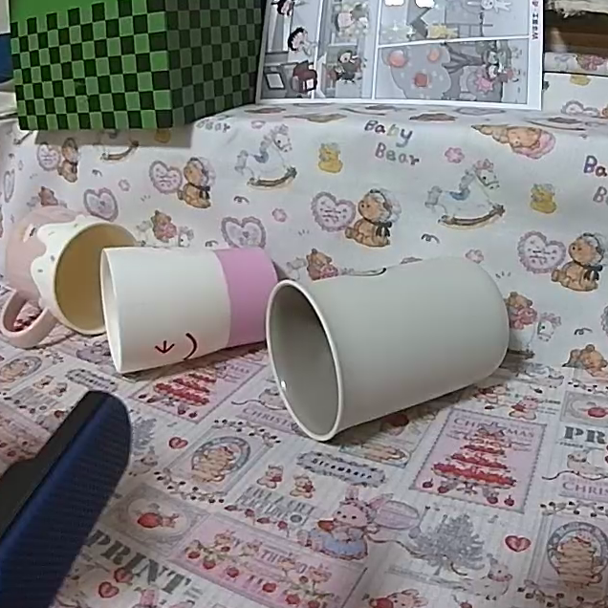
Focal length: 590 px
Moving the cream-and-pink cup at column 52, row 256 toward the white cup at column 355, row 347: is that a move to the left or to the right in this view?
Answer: right
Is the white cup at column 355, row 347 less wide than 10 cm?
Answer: Yes.
